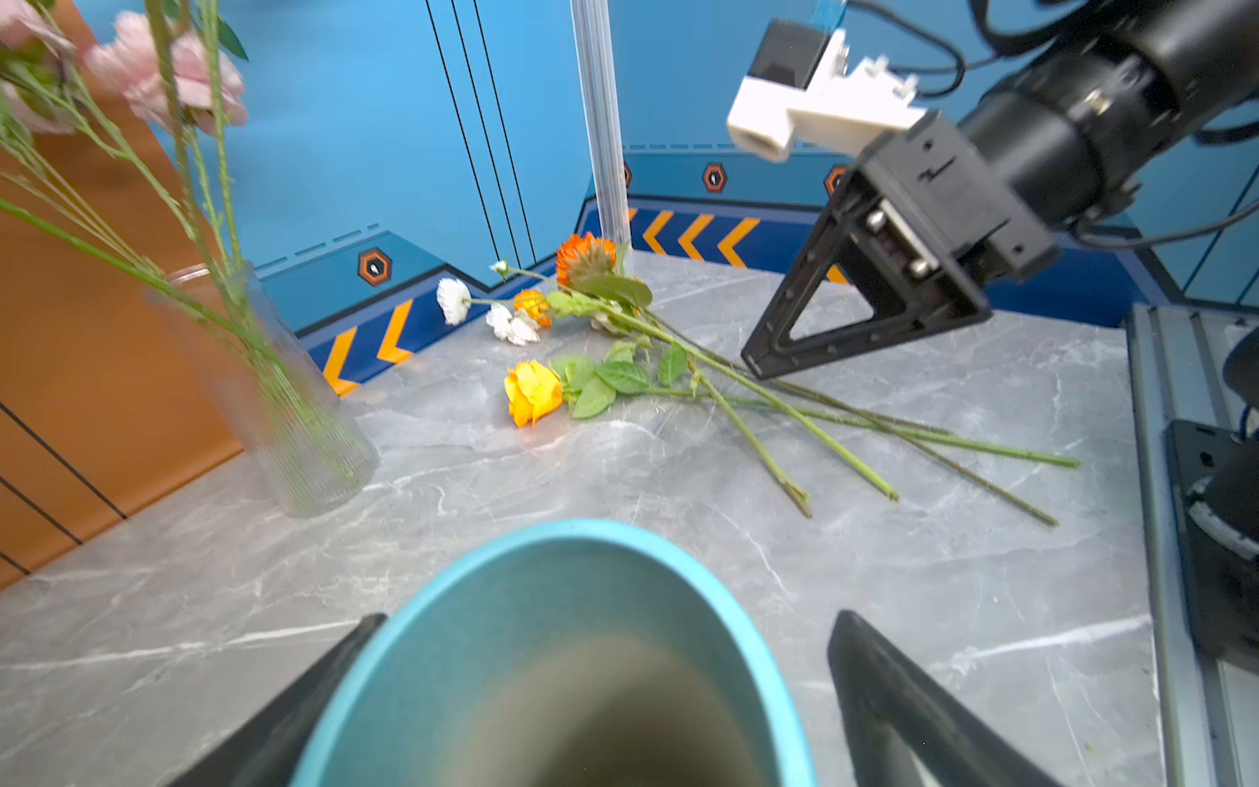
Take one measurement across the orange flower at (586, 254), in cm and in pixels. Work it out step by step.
Real span ≈ 8.2 cm
Edges: (556, 264), (615, 246)
Span in pixels = √((615 - 556)² + (264 - 246)²) = 62 px
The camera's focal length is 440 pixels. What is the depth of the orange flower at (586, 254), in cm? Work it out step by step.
Distance from the camera = focal length × real span / span in pixels = 440 × 8.2 / 62 = 58.2 cm
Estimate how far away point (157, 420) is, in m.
0.462
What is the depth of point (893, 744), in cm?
8.0
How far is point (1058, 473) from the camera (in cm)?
33.2
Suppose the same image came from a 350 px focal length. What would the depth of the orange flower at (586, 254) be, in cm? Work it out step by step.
Distance from the camera = focal length × real span / span in pixels = 350 × 8.2 / 62 = 46.3 cm
